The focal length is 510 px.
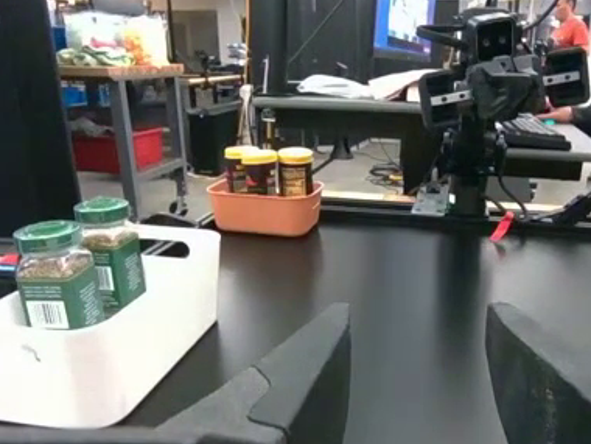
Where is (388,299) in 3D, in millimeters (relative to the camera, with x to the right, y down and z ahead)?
(98, 82, 521)

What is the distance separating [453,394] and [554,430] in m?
0.323

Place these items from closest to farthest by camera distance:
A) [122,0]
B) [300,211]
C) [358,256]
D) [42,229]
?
[42,229] → [358,256] → [300,211] → [122,0]

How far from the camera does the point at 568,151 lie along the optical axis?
96.9 cm

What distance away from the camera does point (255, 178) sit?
2.328 feet

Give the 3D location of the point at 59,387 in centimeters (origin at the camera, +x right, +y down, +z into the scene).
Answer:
(-14.7, 10.5, 34.2)

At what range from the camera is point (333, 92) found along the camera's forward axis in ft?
3.962

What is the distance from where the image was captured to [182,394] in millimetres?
393

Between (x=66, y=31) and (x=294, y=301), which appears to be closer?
(x=294, y=301)

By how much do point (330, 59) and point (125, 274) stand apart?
956 millimetres

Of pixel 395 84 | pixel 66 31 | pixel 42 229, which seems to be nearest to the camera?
pixel 42 229

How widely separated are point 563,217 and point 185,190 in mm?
3168

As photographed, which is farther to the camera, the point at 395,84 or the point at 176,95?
the point at 176,95

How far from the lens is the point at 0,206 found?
117.52 inches

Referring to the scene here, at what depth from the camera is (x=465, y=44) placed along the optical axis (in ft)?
1.931

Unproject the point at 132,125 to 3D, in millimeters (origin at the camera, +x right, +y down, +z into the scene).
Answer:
(-964, -582, 3252)

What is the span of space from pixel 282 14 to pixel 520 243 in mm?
775

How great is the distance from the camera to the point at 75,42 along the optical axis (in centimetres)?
293.1

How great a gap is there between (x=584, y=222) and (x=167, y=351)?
0.605 m

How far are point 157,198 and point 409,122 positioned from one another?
2.823 metres

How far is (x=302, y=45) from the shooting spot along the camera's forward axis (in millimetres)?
1285

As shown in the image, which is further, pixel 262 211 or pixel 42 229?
pixel 262 211

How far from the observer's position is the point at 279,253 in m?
0.660
